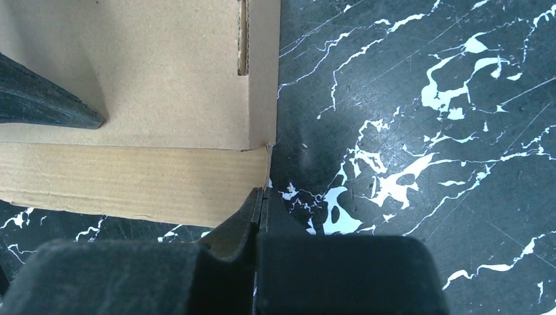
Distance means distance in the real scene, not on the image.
- How much is the distance from the spot at (475, 216) to the spot at (209, 107)? No need to be exact.
- 14 cm
- How far away from the viewer does the spot at (475, 216) sit? No need to be exact.
- 15 cm
- I want the one farther from the camera, the spot at (498, 231) or the spot at (206, 144).
- the spot at (498, 231)
